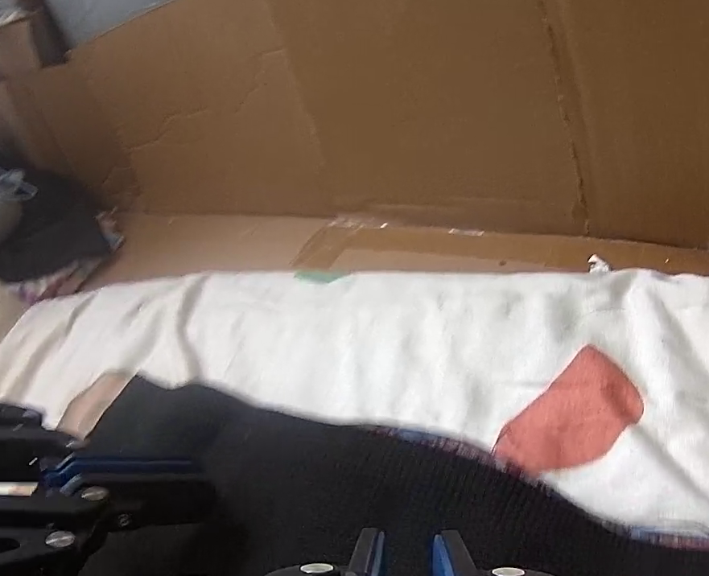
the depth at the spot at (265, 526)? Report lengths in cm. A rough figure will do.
19 centimeters

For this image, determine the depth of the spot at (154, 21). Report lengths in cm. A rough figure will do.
49 centimeters

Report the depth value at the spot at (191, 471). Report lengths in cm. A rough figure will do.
20 centimeters

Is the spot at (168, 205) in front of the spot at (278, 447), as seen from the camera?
no

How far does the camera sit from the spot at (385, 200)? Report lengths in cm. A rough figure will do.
46 centimeters

